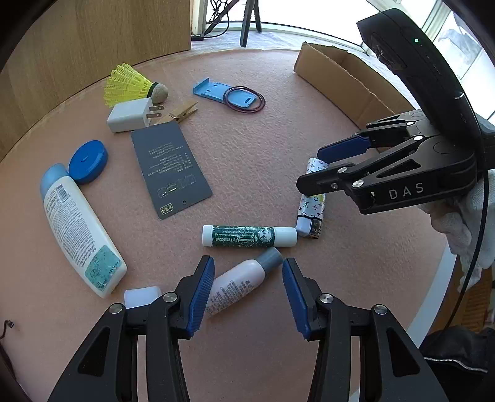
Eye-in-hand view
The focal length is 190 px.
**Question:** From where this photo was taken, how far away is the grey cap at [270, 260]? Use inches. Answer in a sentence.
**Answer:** From the lens, the grey cap at [270, 260] is about 5.1 inches away.

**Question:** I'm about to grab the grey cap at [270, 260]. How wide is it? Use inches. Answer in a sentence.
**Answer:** The span of the grey cap at [270, 260] from edge to edge is 0.6 inches.

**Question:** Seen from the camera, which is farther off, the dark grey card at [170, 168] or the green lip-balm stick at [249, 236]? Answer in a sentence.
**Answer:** Measured from the camera, the farther of the dark grey card at [170, 168] and the green lip-balm stick at [249, 236] is the dark grey card.

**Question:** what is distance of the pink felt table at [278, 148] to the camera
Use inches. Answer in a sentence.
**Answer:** In this image, the depth of the pink felt table at [278, 148] is roughly 7.4 inches.

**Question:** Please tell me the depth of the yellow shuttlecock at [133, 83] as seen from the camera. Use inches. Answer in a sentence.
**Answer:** The camera is separated from the yellow shuttlecock at [133, 83] by 6.1 inches.

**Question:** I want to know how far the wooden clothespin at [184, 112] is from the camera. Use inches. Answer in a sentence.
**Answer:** The wooden clothespin at [184, 112] lies at roughly 6.9 inches from the camera.

